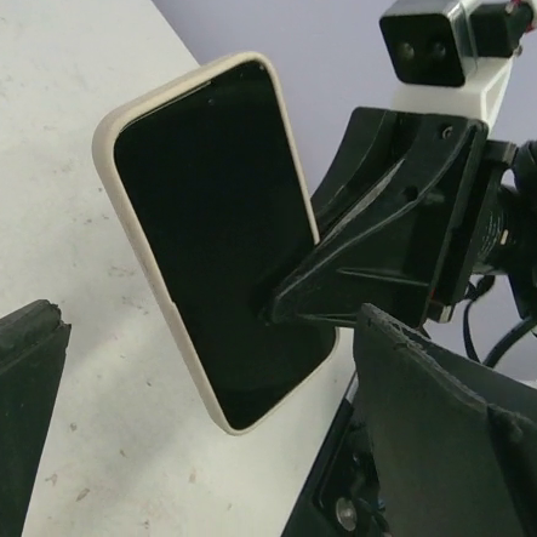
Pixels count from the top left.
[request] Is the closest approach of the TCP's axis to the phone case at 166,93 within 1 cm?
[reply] no
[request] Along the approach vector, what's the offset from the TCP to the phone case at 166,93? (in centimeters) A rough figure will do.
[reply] 6 cm
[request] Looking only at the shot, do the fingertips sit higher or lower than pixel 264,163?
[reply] lower
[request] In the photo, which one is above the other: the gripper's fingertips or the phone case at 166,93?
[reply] the phone case at 166,93
